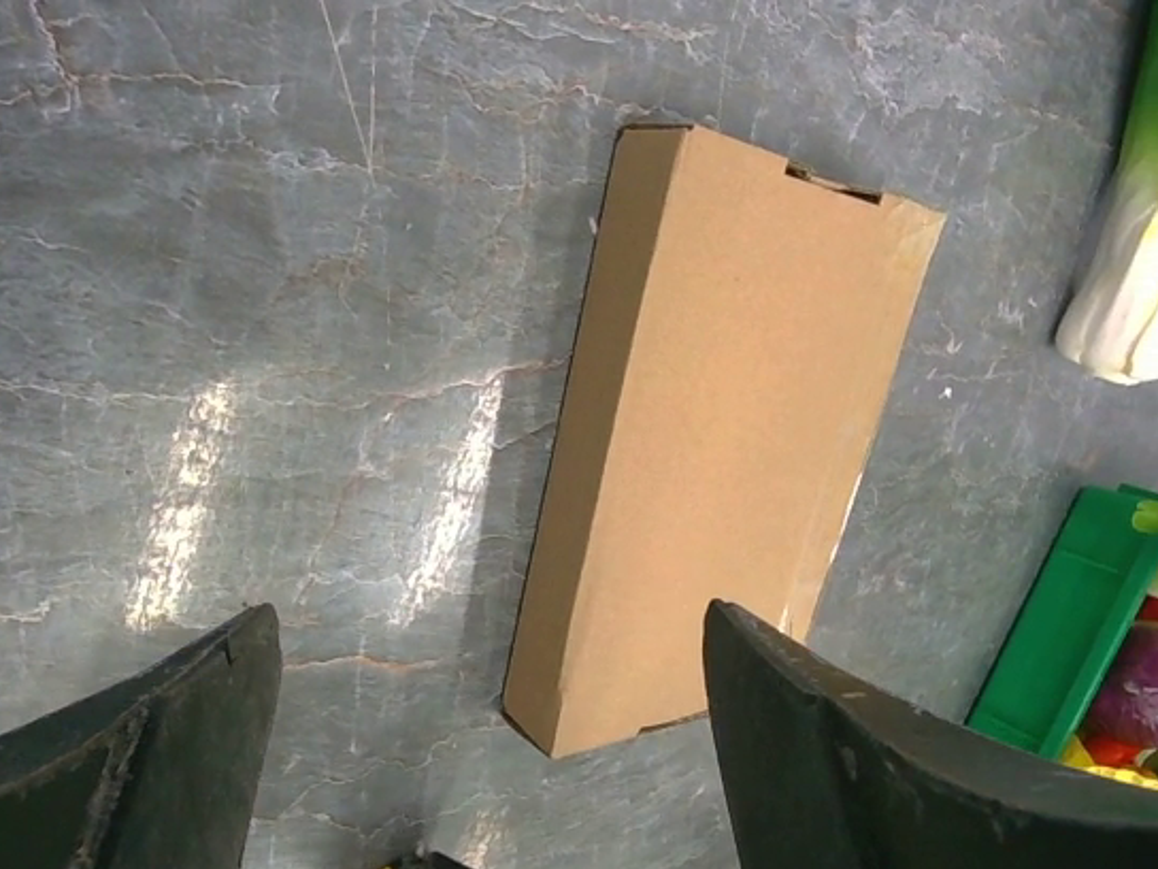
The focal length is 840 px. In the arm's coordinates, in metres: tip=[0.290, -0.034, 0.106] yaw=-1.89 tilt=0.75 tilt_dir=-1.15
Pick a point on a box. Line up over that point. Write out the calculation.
Box: at (754, 286)
Spot straight below the gripper: (282, 471)
Gap right in the image ≈ 0.142 m
Gap up in the image ≈ 0.042 m
Image right, in the arm's axes = (cos(yaw), sin(yaw)) = (cos(-1.89), sin(-1.89)) = (-0.314, -0.949)
Image up, in the arm's axes = (-sin(yaw), cos(yaw)) = (0.949, -0.314)
Move = gap right × image right + gap up × image up = 0.142 × (-0.314, -0.949) + 0.042 × (0.949, -0.314) = (-0.005, -0.148) m
Goal = tip + move = (0.290, -0.034) + (-0.005, -0.148) = (0.285, -0.182) m
Length of the move = √((-0.005)² + (-0.148)²) = 0.148 m
Lined up before the move (within 0.02 m)? 0.148 ≥ 0.02, so no
